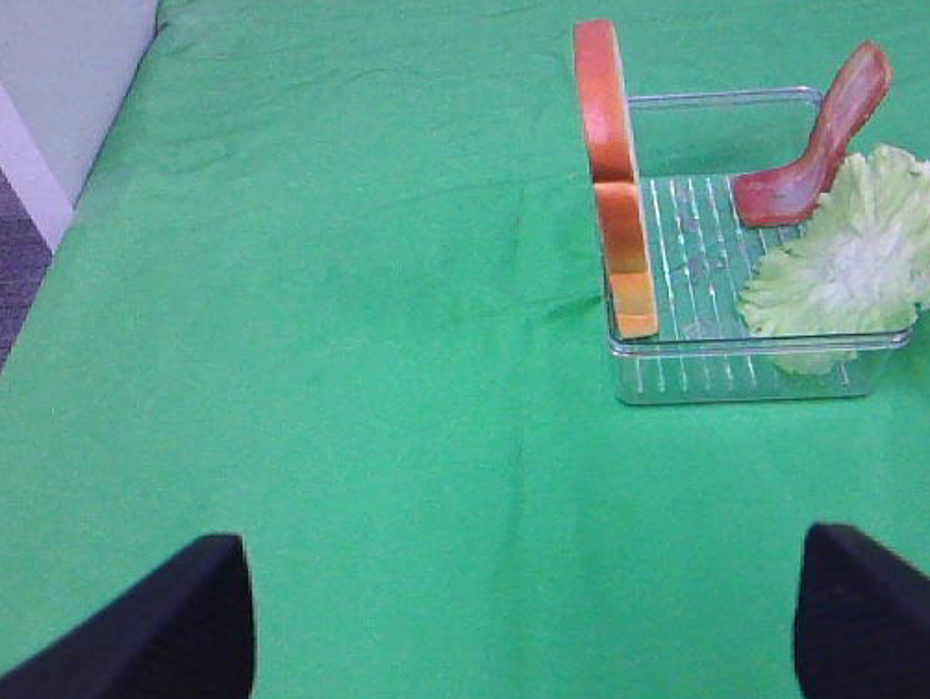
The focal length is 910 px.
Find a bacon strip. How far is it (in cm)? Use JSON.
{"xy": [773, 197], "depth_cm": 52.9}
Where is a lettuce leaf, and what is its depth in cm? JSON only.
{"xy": [860, 271], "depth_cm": 43.9}
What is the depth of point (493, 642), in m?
0.371
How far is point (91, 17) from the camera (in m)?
0.605
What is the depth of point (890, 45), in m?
0.631
